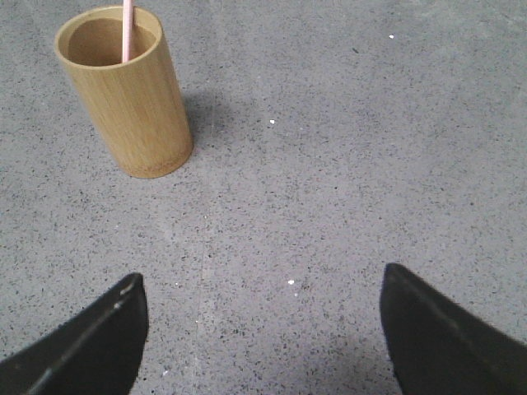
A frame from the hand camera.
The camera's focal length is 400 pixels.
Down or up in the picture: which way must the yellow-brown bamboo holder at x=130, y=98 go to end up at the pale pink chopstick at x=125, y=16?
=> up
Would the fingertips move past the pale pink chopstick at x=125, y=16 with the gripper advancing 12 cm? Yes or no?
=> No.
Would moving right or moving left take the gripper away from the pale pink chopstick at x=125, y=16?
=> right
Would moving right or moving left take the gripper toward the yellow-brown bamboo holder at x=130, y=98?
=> left
